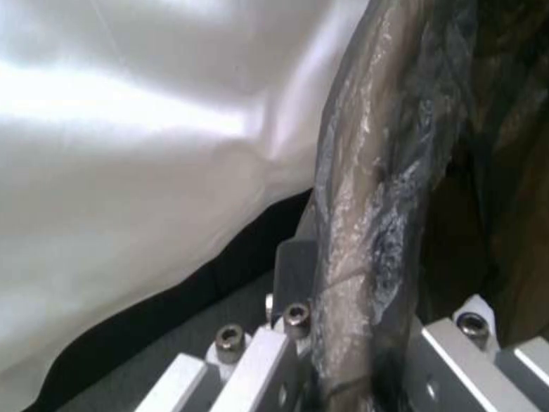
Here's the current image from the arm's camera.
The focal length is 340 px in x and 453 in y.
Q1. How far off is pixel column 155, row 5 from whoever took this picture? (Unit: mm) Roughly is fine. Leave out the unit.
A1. 169

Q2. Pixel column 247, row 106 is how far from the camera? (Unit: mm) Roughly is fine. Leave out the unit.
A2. 215

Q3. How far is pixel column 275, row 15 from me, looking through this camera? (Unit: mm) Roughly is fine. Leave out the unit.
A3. 200

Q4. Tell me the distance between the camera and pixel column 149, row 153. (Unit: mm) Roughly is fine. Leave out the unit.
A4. 191

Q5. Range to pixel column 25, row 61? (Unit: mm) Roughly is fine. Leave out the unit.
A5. 152

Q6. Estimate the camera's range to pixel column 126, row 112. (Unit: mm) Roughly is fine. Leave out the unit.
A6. 178

